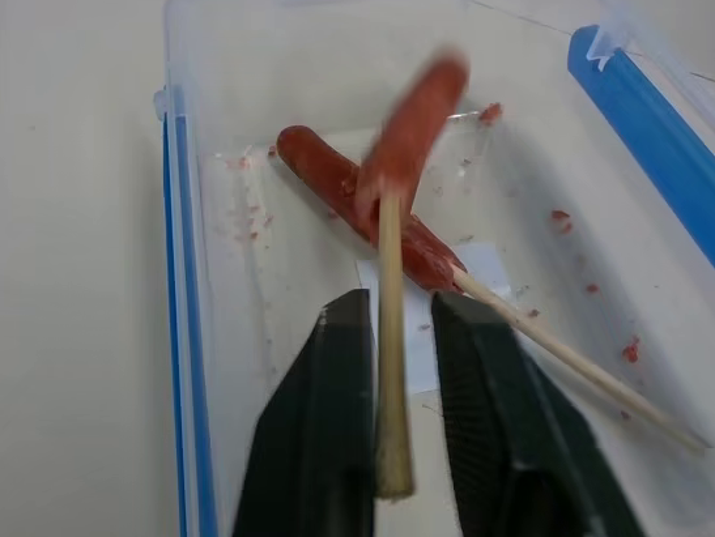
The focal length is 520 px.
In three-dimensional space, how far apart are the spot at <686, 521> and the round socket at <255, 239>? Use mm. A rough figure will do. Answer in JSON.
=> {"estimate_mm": null}
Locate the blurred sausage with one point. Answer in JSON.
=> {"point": [416, 122]}
